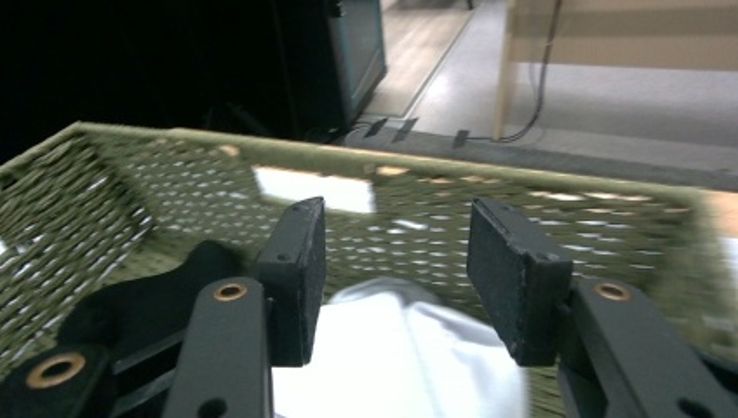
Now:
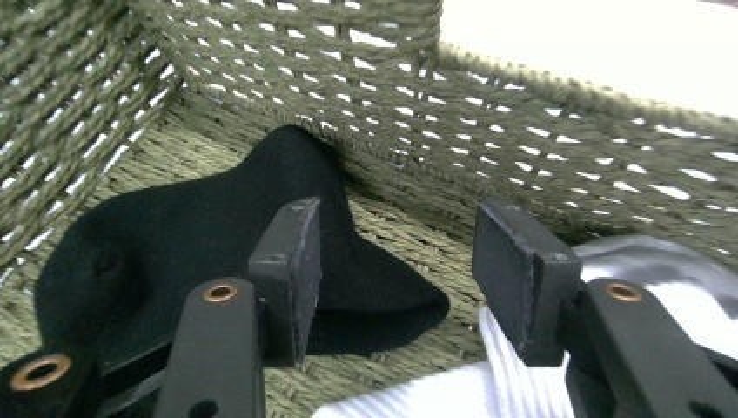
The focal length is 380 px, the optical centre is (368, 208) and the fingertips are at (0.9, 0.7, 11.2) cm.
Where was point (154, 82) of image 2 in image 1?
[136, 227]
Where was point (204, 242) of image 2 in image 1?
[160, 308]
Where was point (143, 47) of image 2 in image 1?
[133, 208]
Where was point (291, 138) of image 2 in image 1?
[208, 246]
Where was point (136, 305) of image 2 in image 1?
[111, 345]
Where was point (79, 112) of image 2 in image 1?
[92, 243]
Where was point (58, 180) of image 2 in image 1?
[72, 283]
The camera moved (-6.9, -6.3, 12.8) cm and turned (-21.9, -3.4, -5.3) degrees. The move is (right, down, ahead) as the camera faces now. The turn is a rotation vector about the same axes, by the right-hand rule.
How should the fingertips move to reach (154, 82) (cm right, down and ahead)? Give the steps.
In image 1: (136, 227)
Lens distortion: small
With the camera's turn undone = (136, 227) rotated by (21.9, 3.4, 5.3) degrees = (158, 57)
Disparity in y = 57 - 82 = -25 px
Pixels from centre = 57 - 208 = -151 px
Depth = (focal length * move down - pixels from centre * move ahead) / disparity = (380 * (-6.3) - (-151) * 12.8) / (-25) = (-2394 - (-1932.8)) / (-25) = -461.2 / (-25) = 18.4 cm
Right of the camera: about -10.5 cm
Down from the camera: about -6.2 cm
From the fingertips = (right, down, depth) - fingertips = (-10.5, -6.2, 18.4) - (0.9, 0.7, 11.2) = (-11.4, -6.9, 7.2) cm
Would the fingertips close on that exact spot? no
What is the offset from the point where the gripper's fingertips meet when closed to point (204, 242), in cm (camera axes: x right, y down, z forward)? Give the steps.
In image 1: (160, 308)
Lens distortion: small
With the camera's turn undone = (160, 308) rotated by (21.9, 3.4, 5.3) degrees = (190, 142)
Disparity in y = 142 - 242 = -100 px
Pixels from centre = 142 - 208 = -66 px
Depth = (focal length * move down - pixels from centre * move ahead) / disparity = (380 * (-6.3) - (-66) * 12.8) / (-100) = (-2394 - (-844.8)) / (-100) = -1549.2 / (-100) = 15.5 cm
Right of the camera = (x - centre x) * depth / focal length = (204 - 368) * 15.5 / 380 = -6.7 cm
Down from the camera = (y - centre y) * depth / focal length = (242 - 208) * 15.5 / 380 = 1.4 cm
From the fingertips = (right, down, depth) - fingertips = (-6.7, 1.4, 15.5) - (0.9, 0.7, 11.2) = (-7.6, 0.7, 4.3) cm
Would the fingertips close on that exact spot? no
